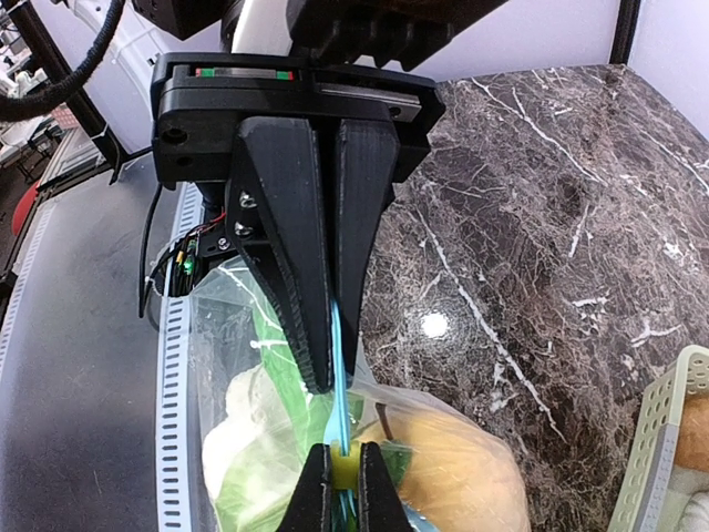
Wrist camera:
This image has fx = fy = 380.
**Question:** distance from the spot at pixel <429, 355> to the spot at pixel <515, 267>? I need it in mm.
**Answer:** 126mm

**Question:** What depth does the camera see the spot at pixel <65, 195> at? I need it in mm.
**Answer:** 611mm

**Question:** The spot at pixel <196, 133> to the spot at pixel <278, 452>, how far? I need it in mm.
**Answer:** 108mm

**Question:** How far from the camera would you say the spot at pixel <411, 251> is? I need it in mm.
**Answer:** 387mm

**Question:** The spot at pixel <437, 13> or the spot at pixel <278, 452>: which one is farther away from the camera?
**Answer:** The spot at pixel <278, 452>

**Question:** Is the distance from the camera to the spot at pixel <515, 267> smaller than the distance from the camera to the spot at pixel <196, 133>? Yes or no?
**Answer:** No

